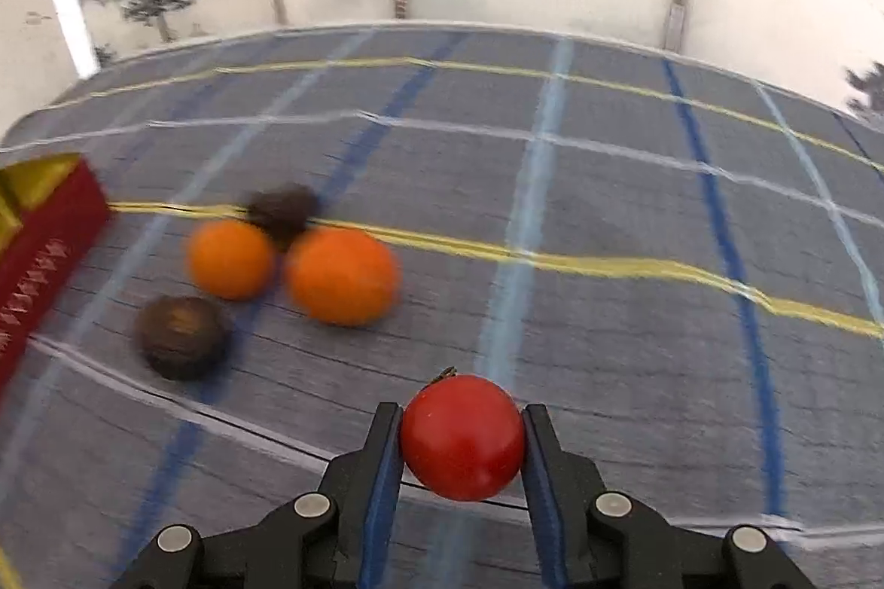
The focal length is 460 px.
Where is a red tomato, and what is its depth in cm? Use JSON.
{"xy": [461, 428], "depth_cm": 9.8}
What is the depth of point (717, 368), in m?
0.16
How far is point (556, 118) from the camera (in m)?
0.29
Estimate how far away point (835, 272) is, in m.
0.19
